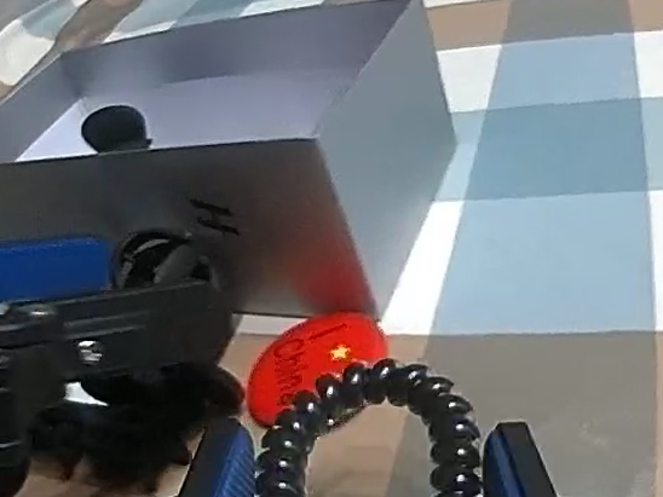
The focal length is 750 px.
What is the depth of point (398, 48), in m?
0.228
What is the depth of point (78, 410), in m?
0.199
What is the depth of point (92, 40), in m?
0.547
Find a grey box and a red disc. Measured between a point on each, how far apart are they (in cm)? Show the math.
Grey box: pixel (281, 105), depth: about 29.9 cm
Red disc: pixel (322, 346), depth: about 21.0 cm
Offset in the image plane: about 8.9 cm
Depth offset = 29.9 - 21.0 = 8.9 cm
Distance = sqrt(offset in the image plane^2 + depth offset^2) = sqrt(8.9^2 + 8.9^2) = 12.6 cm
